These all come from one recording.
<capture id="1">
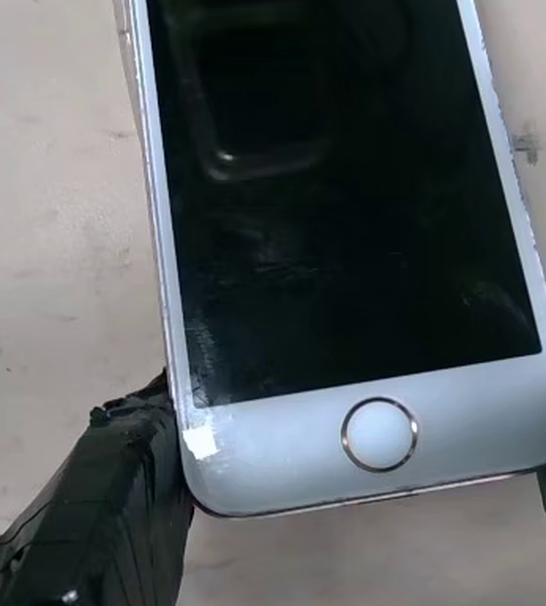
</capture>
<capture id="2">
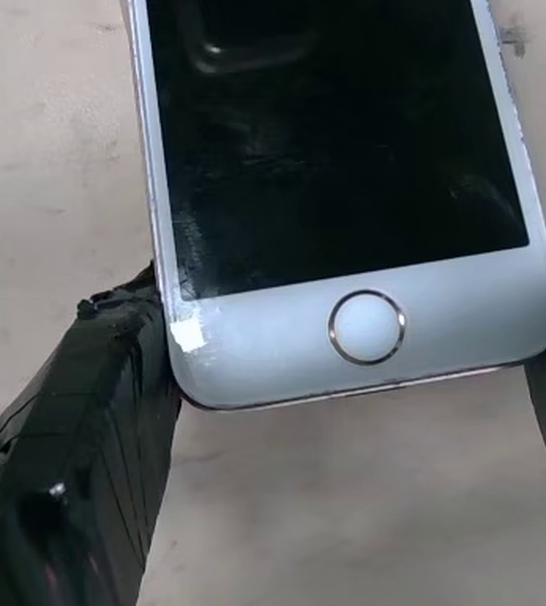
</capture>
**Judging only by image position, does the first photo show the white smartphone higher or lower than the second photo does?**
lower

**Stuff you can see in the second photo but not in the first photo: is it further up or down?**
down

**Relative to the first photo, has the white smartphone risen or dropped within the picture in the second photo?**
risen

